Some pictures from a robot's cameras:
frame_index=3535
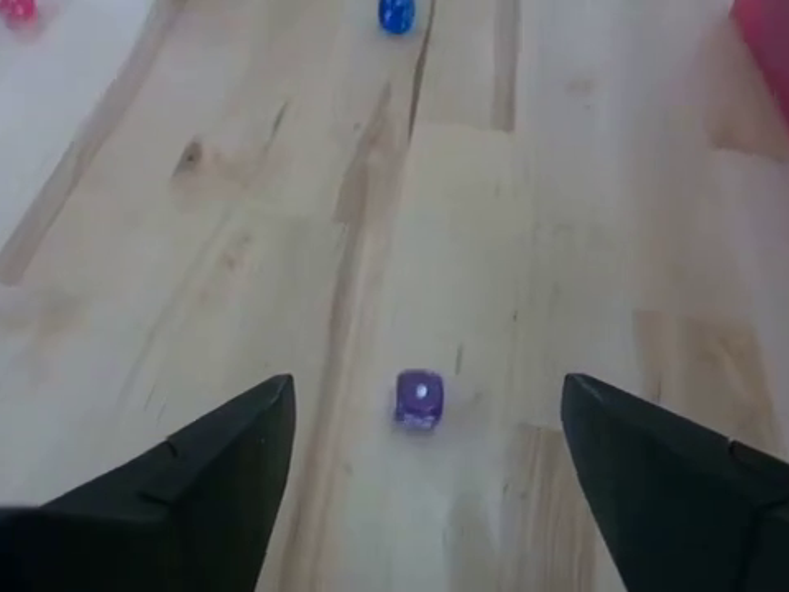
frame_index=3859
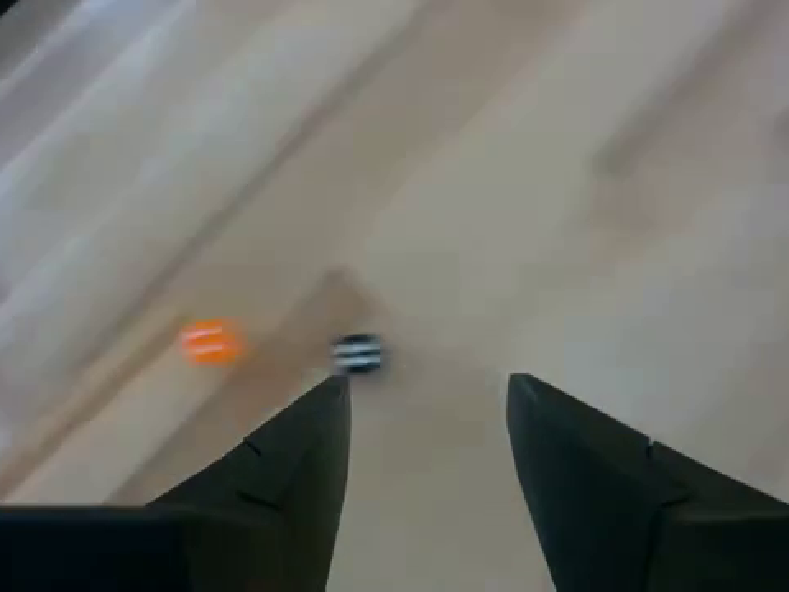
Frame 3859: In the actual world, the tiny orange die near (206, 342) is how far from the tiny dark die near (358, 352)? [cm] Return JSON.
{"result_cm": 5.7}

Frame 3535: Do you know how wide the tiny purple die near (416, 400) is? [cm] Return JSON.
{"result_cm": 1.4}

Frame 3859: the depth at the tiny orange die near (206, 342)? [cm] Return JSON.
{"result_cm": 19.6}

